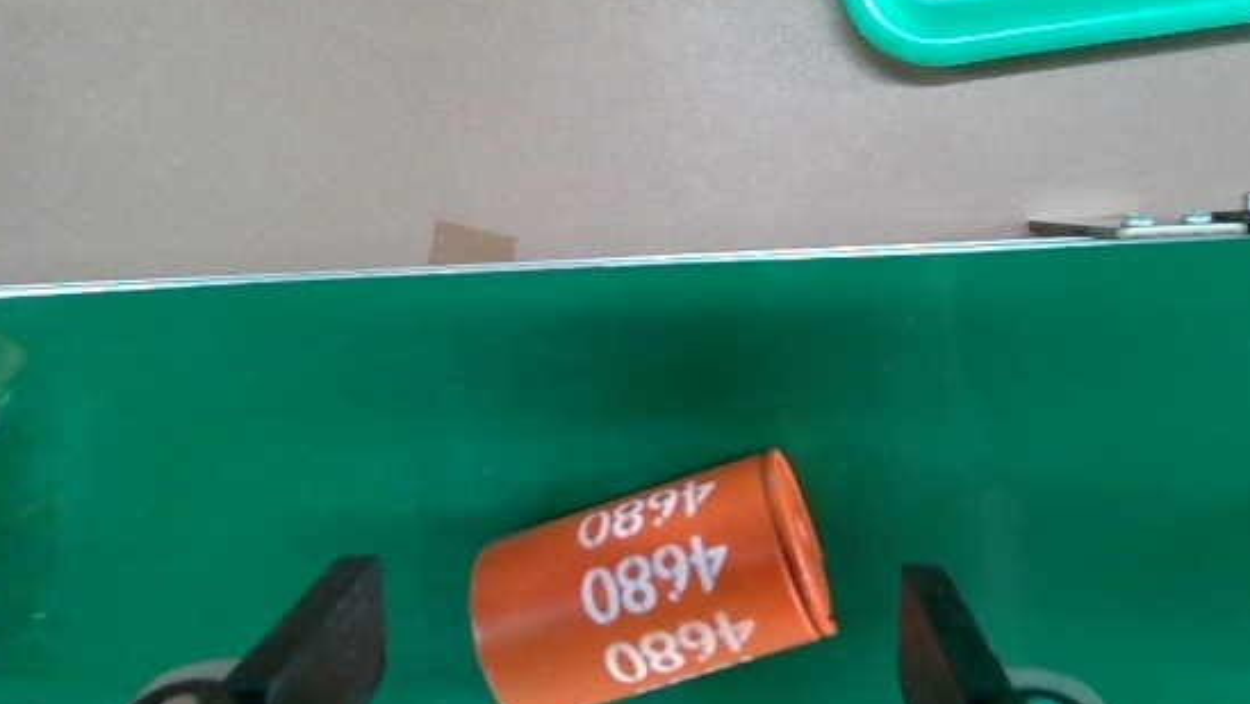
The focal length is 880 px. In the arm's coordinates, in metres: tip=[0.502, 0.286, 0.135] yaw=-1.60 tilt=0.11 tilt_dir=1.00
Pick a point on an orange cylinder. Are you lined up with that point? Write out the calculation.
Orange cylinder: at (650, 586)
Where the gripper would land: (678, 501)
Error right in the image: about -0.007 m
Error up in the image: about -0.017 m
Image right, in the arm's axes = (cos(yaw), sin(yaw)) = (cos(-1.60), sin(-1.60)) = (-0.029, -1.000)
Image up, in the arm's axes = (-sin(yaw), cos(yaw)) = (1.000, -0.029)
Move = error right * image right + error up * image up = -0.007 * (-0.029, -1.000) + (-0.017) * (1.000, -0.029) = (-0.017, 0.007) m
Target = tip + move = (0.502, 0.286) + (-0.017, 0.007) = (0.485, 0.293) m
Length of the move = sqrt((-0.017)^2 + 0.007^2) = 0.018 m
Lined up (within 0.02 m)? 0.018 < 0.02, so yes
